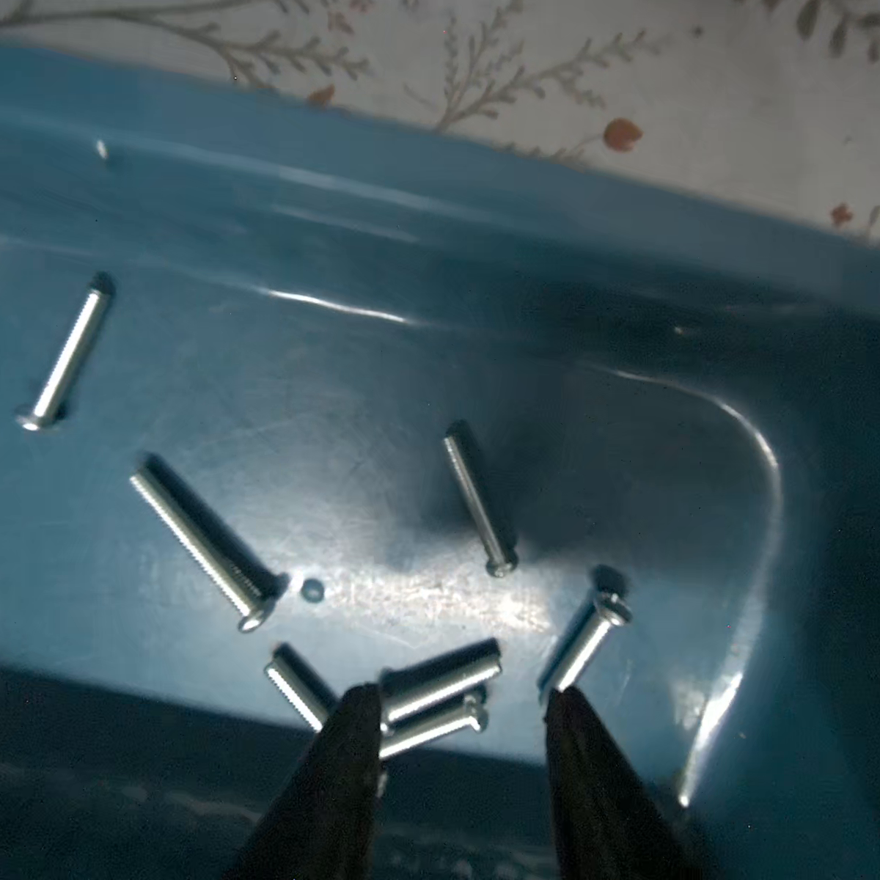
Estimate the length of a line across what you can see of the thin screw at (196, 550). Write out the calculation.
True size ≈ 4.3 cm
Edges: (129, 479), (263, 621)
Apparent size = √((263 - 129)² + (621 - 479)²) = 195 px
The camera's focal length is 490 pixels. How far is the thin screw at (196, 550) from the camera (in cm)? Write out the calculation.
Distance = focal length · true size / apparent size = 490 · 4.3 / 195 = 10.8 cm
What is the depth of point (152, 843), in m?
0.129
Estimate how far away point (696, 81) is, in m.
0.099
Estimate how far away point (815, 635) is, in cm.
11.0
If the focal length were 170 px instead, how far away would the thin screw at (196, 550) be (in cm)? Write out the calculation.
Distance = focal length · true size / apparent size = 170 · 4.3 / 195 = 3.7 cm
